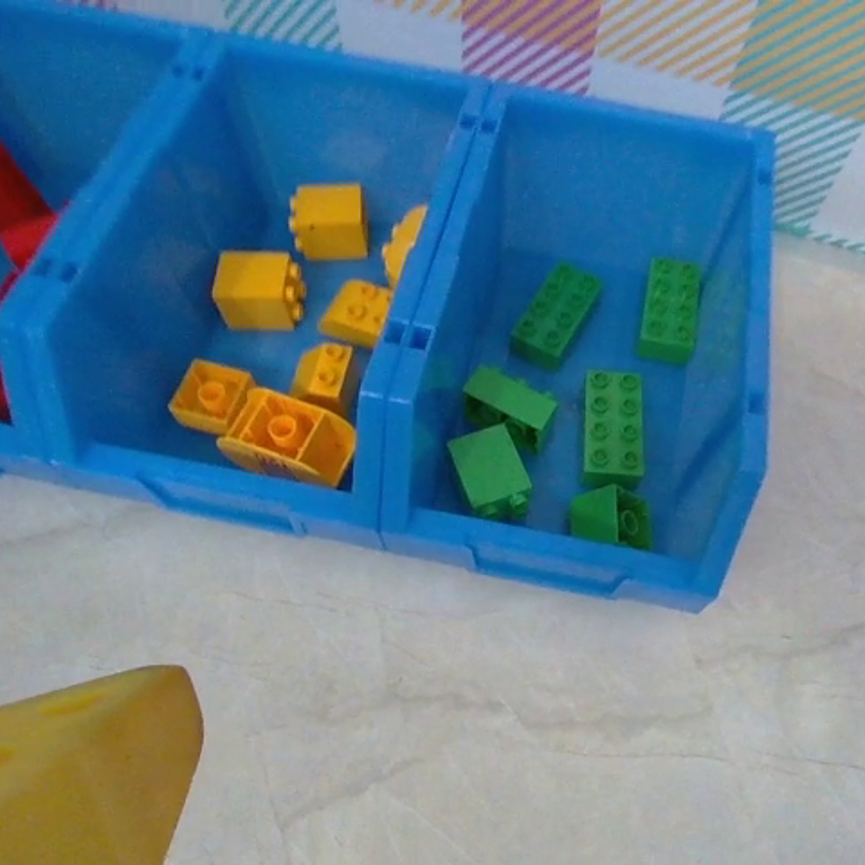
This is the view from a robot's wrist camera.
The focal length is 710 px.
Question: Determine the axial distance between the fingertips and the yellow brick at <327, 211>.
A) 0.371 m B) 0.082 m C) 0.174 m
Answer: A

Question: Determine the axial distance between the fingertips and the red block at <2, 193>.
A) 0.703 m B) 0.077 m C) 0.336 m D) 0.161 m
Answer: C

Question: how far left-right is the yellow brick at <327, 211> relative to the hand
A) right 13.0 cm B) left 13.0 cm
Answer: B

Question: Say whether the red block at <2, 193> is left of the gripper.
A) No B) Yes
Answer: B

